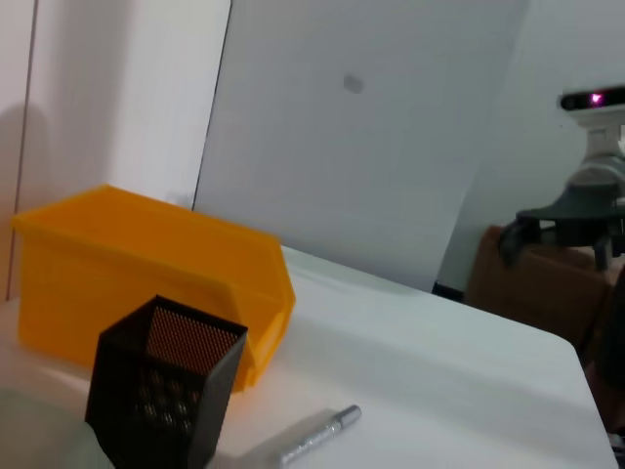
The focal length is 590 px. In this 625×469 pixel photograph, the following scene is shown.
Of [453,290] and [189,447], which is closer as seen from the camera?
[189,447]

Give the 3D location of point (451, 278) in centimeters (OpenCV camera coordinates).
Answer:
(65.2, 18.7, 267.2)

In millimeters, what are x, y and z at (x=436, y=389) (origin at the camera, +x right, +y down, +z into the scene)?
(131, 154, 604)

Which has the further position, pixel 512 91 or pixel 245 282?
pixel 512 91

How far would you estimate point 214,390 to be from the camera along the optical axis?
369 millimetres

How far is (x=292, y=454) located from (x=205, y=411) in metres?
0.109

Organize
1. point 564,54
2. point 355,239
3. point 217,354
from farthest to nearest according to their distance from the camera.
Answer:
point 564,54, point 355,239, point 217,354

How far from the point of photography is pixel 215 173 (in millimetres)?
922

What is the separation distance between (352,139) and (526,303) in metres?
1.788

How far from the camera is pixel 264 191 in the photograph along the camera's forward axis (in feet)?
2.998

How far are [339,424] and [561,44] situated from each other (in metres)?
2.231

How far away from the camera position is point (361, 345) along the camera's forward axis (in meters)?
0.652

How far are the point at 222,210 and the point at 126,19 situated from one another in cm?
37.2

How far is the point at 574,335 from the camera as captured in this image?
7.878 feet

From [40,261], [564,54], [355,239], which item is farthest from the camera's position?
[564,54]

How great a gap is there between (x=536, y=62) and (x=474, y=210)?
63.7cm

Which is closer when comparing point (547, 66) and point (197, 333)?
point (197, 333)

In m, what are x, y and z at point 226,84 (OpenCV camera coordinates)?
(-0.118, -0.226, 0.881)

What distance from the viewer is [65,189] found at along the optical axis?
1.997 ft

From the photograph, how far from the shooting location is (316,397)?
541 mm

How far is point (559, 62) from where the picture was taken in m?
2.326

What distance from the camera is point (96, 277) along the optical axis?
1.546 feet

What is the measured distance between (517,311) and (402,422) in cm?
203.4
